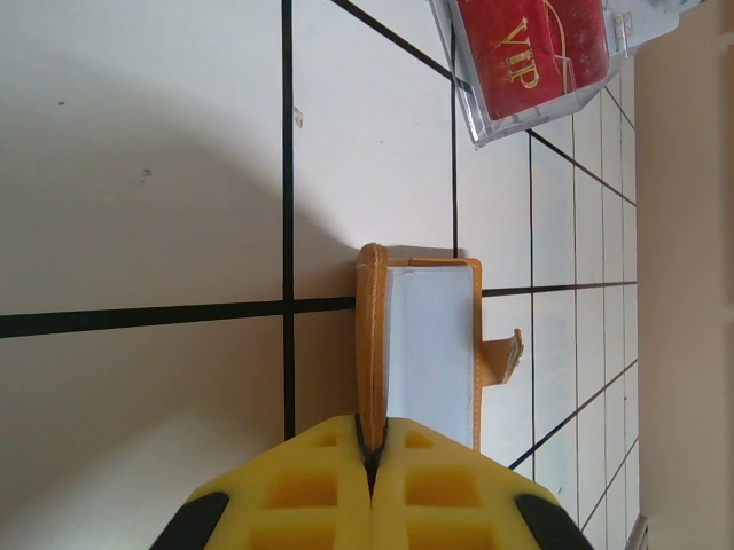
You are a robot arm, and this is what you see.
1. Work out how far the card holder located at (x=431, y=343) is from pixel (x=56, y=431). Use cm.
About 12.1 centimetres, straight-line.
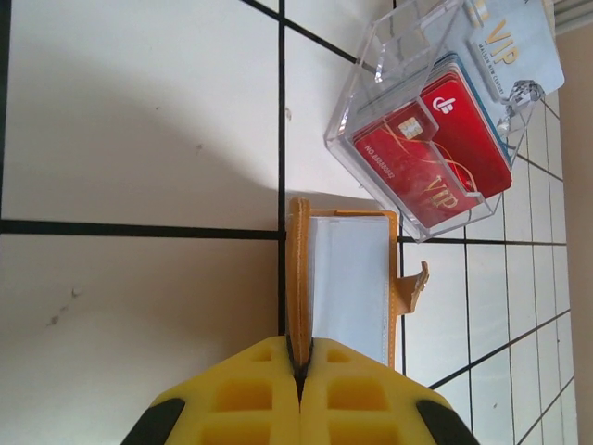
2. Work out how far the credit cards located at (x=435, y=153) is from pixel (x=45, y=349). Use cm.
About 18.1 centimetres, straight-line.
